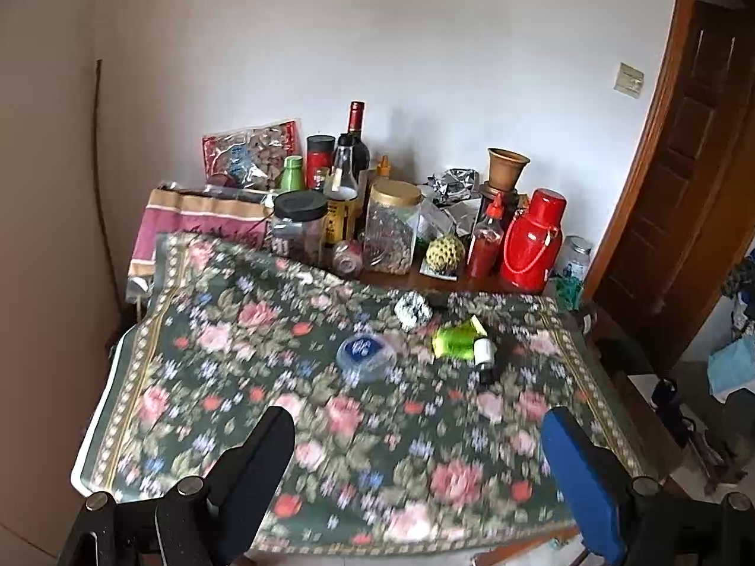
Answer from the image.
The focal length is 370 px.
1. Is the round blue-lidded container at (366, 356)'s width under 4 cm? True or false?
False
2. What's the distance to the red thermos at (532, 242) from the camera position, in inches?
24.6 in
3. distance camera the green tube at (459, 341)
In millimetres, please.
532 mm
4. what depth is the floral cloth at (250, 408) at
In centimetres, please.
40.9 cm
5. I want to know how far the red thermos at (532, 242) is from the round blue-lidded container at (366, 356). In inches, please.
14.1 in
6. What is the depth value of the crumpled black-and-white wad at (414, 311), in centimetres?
55.2 cm
